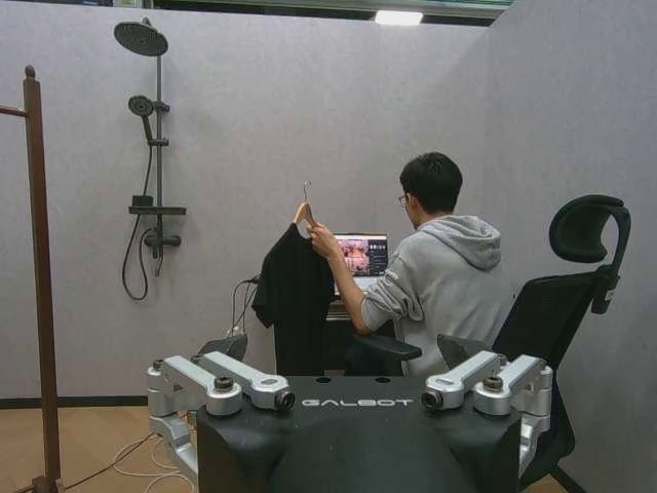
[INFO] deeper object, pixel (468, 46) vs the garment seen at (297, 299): pixel (468, 46)
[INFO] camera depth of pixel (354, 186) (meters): 2.25
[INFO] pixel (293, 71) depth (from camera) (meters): 2.18
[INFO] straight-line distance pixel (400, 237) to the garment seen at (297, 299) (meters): 1.19
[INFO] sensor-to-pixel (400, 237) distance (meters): 2.27
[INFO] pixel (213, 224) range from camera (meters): 2.21
